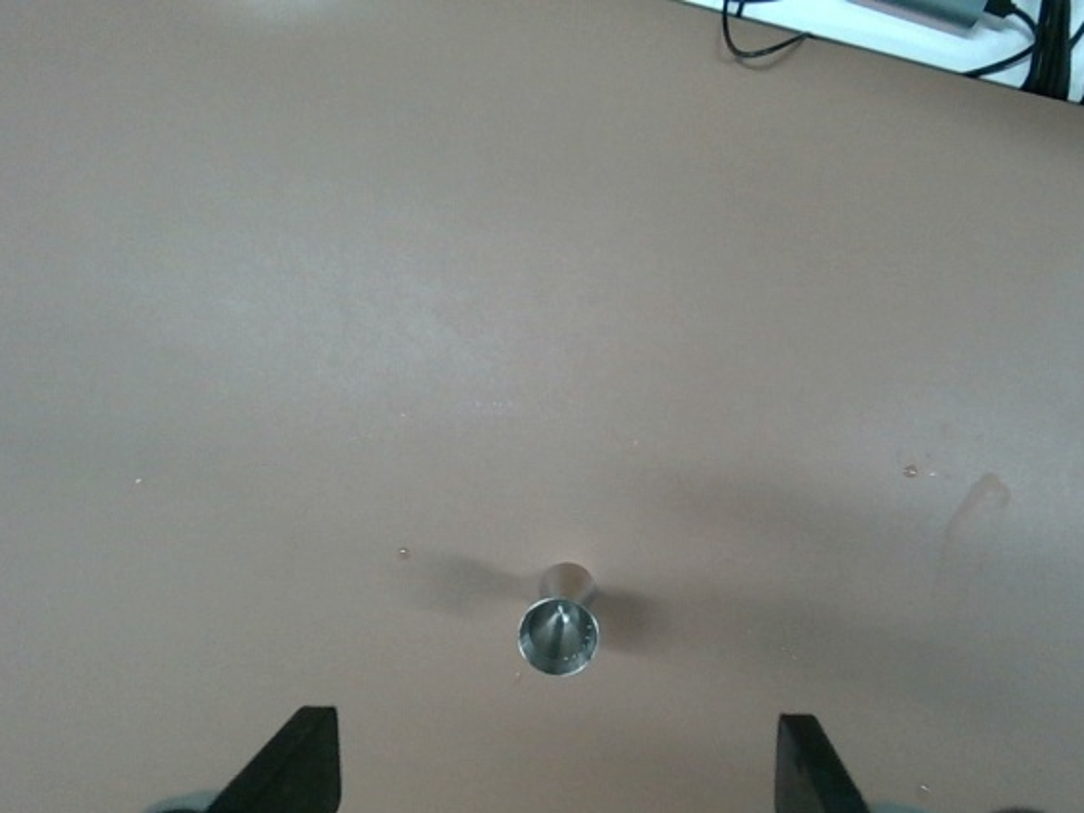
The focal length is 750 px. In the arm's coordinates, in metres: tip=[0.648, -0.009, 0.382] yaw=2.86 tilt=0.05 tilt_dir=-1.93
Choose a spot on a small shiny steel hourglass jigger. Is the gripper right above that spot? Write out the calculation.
Small shiny steel hourglass jigger: pixel (559, 635)
Going straight down, the gripper lands at: (589, 533)
Offset right in the picture ≈ -0.018 m
Offset up in the picture ≈ -0.049 m
Picture right, in the arm's axes = (cos(yaw), sin(yaw)) = (cos(2.86), sin(2.86)) = (-0.961, 0.278)
Picture up, in the arm's axes = (-sin(yaw), cos(yaw)) = (-0.278, -0.961)
Move = offset right · picture right + offset up · picture up = -0.018 · (-0.961, 0.278) + (-0.049) · (-0.278, -0.961) = (0.031, 0.042) m
Target = tip + move = (0.648, -0.009) + (0.031, 0.042) = (0.679, 0.033) m
Length of the move = √(0.031² + 0.042²) = 0.052 m
Lined up (within 0.02 m)? 0.052 ≥ 0.02, so no
